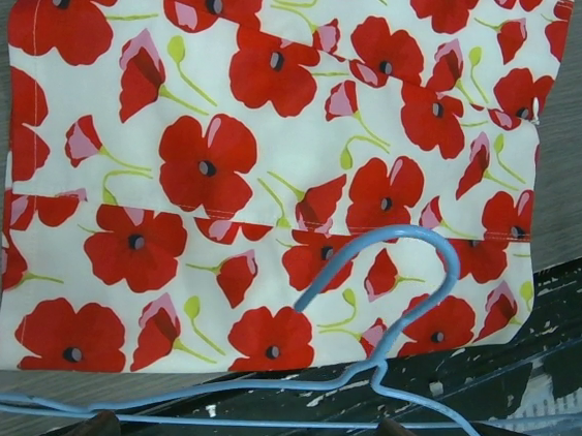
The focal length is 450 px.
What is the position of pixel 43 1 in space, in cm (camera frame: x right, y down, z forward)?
(-13.2, -11.5, 22.4)

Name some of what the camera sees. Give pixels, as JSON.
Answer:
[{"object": "blue hanger", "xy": [410, 230]}]

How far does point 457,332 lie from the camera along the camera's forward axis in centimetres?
37.4

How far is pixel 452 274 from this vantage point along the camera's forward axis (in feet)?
1.194

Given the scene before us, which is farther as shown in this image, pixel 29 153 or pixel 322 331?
pixel 322 331

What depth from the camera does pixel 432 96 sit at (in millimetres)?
352

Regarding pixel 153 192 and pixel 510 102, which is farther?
pixel 510 102

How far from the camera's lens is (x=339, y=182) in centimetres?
31.4

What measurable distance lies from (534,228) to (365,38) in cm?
24.2

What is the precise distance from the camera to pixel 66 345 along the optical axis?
26.1cm

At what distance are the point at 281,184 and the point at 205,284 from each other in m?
0.084

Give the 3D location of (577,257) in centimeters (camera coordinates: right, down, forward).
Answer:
(27.6, 3.9, 45.4)

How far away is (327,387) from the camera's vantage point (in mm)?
352

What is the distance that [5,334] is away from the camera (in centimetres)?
24.7

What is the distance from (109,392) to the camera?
0.308 metres

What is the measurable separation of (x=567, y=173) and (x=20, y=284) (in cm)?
46.1

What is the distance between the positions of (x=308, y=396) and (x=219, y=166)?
0.200 metres
